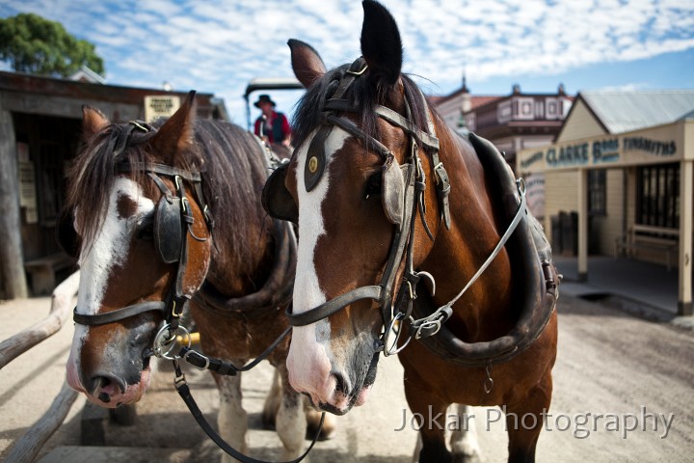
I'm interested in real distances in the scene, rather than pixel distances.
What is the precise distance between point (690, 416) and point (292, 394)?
134 inches

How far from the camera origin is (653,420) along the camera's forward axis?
3713mm

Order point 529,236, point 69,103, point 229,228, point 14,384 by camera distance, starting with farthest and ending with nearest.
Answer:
1. point 69,103
2. point 14,384
3. point 229,228
4. point 529,236

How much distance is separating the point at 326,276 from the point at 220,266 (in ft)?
4.01

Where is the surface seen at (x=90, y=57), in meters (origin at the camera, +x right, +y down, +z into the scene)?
(-19.97, -13.52, 35.69)

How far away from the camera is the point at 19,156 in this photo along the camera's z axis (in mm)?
7707

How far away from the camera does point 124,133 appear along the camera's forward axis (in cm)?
198

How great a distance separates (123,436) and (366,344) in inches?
127

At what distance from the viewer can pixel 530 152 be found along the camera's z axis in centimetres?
1121

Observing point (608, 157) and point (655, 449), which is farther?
point (608, 157)

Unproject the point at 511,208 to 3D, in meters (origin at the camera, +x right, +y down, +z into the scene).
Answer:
(0.66, -0.09, 1.85)

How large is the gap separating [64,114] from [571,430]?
7975mm

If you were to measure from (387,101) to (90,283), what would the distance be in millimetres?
1231

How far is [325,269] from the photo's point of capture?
1.21 metres

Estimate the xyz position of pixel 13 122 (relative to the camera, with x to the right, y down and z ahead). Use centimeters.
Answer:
(-528, -172, 729)

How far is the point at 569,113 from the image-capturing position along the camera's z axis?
14.1 metres

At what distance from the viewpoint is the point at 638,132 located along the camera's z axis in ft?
24.7

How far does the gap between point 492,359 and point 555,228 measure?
12.9 m

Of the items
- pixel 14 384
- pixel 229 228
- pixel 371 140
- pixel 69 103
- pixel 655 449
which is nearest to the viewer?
pixel 371 140

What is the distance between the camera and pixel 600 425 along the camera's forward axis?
142 inches

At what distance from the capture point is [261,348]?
8.52 feet

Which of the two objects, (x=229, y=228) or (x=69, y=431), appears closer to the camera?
(x=229, y=228)

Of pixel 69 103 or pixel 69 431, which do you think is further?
pixel 69 103
